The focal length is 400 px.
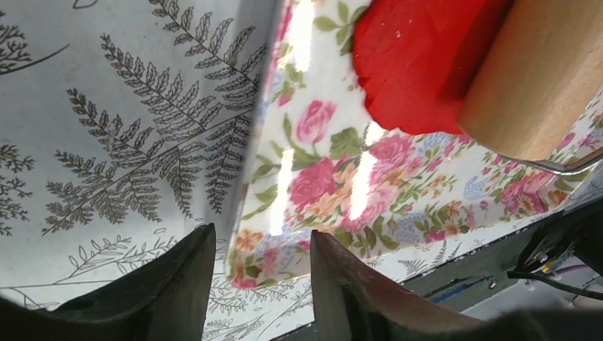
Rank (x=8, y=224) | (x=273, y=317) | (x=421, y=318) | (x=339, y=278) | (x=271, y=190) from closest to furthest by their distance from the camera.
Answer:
(x=421, y=318) < (x=339, y=278) < (x=8, y=224) < (x=271, y=190) < (x=273, y=317)

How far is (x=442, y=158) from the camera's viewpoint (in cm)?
22.3

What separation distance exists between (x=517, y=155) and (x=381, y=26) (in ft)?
0.254

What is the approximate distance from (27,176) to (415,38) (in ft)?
0.468

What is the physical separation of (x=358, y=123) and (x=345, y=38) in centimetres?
4.1

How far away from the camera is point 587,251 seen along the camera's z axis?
1.428ft

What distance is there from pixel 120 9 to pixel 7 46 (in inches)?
1.15

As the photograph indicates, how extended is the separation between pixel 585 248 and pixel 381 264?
29.5 cm

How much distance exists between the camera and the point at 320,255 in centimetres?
12.6

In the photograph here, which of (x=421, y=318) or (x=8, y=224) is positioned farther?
(x=8, y=224)

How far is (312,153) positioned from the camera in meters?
0.169

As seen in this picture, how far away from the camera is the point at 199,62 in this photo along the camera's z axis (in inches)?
4.79

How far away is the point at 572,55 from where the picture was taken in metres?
0.145

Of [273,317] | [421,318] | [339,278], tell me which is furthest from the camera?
[273,317]

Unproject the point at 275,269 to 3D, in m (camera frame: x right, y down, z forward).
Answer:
(-0.014, 0.051, 0.199)

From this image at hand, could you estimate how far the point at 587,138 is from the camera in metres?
0.308

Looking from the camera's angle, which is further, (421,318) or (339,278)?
(339,278)

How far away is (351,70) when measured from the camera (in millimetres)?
152

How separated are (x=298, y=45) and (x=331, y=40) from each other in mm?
13

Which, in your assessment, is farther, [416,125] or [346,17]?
[416,125]

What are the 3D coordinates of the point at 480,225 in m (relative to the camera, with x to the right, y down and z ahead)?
(0.126, 0.039, 0.289)

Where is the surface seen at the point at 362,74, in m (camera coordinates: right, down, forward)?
(0.023, -0.036, 0.154)

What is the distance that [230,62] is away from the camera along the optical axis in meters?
0.127
